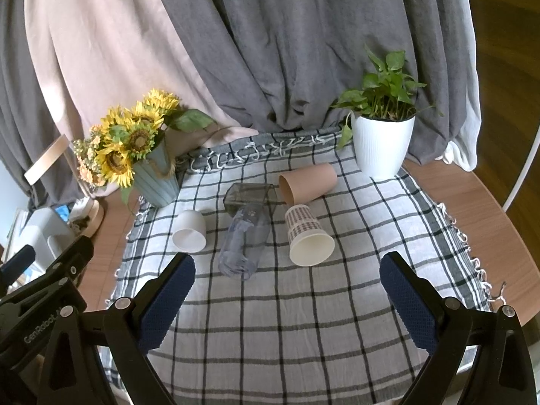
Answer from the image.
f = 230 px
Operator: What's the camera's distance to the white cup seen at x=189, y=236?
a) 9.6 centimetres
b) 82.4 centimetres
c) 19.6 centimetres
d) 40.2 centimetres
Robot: d) 40.2 centimetres
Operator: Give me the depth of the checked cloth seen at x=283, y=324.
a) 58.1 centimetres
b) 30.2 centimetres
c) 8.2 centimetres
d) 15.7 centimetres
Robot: b) 30.2 centimetres
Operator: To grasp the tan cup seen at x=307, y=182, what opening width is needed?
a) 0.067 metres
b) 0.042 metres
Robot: a) 0.067 metres
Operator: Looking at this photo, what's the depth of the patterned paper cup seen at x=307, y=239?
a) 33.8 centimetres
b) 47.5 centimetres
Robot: a) 33.8 centimetres
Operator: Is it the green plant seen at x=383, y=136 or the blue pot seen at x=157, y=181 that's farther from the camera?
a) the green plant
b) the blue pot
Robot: b) the blue pot
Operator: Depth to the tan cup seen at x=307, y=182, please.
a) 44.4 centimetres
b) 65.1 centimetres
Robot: a) 44.4 centimetres
